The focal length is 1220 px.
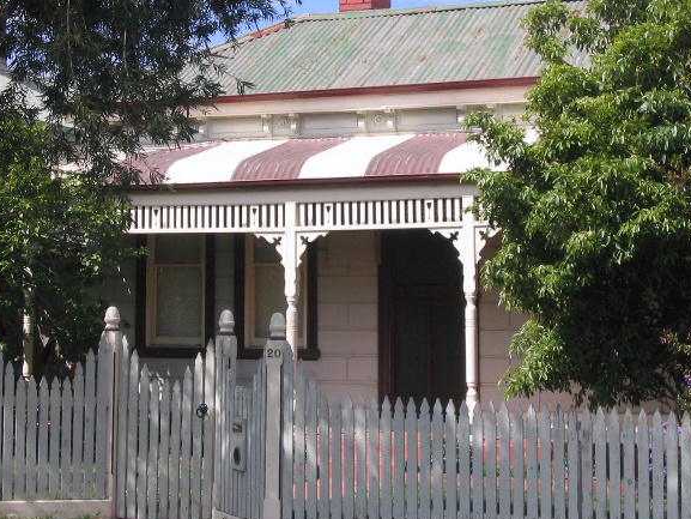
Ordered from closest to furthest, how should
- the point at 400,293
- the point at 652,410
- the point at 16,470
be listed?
the point at 16,470 < the point at 652,410 < the point at 400,293

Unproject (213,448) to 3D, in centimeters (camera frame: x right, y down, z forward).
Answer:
(-103, 148, 954)

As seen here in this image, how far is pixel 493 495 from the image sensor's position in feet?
26.9

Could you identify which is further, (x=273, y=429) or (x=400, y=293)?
(x=400, y=293)

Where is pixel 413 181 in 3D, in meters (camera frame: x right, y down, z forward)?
(0.73, -0.83, 13.04)

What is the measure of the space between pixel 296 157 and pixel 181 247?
2.93 m

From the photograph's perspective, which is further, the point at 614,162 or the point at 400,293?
the point at 400,293

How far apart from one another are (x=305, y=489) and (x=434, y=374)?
670 centimetres

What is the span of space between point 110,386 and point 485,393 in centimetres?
596

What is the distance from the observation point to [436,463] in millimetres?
8430

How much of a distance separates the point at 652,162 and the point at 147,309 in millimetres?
8150

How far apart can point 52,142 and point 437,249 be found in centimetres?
671

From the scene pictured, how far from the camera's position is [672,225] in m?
9.78

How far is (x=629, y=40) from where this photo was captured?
35.0ft

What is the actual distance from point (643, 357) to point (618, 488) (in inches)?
132

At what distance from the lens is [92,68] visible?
8258mm

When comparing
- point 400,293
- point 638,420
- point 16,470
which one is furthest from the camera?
point 400,293

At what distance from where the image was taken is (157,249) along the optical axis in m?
16.3

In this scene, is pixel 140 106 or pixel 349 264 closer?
pixel 140 106

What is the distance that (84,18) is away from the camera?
8.06 metres

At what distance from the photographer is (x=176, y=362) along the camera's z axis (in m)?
15.9

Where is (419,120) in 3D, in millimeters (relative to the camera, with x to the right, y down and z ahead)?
(927, -1736, 15197)

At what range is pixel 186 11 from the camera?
8.48m
